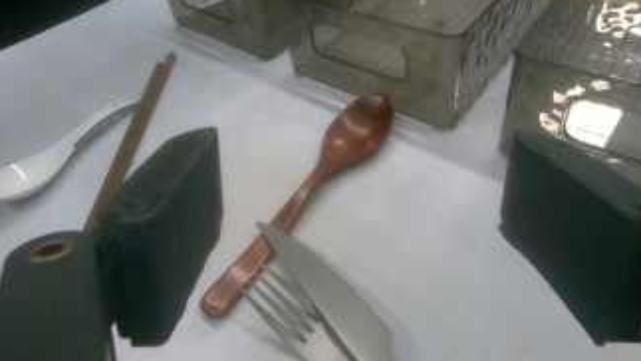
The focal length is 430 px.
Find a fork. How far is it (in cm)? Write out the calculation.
Pixel: (292, 318)
Endpoints: (282, 336), (314, 307)
Size in the image = sqrt((314 - 282)^2 + (336 - 307)^2) = 43 px
Actual size ≈ 2.1 cm
Depth = focal length * actual size / size in the image = 430 * 2.1 / 43 = 21.0 cm
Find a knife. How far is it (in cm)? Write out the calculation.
Pixel: (362, 330)
Endpoints: (313, 304), (342, 279)
Size in the image = sqrt((342 - 313)^2 + (304 - 279)^2) = 38 px
Actual size ≈ 1.8 cm
Depth = focal length * actual size / size in the image = 430 * 1.8 / 38 = 20.4 cm
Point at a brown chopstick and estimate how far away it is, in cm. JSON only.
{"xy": [120, 165], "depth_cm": 31.3}
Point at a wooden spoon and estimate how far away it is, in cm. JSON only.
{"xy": [360, 127], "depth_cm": 29.1}
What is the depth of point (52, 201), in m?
0.299
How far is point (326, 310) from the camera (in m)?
0.209
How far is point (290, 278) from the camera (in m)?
0.231
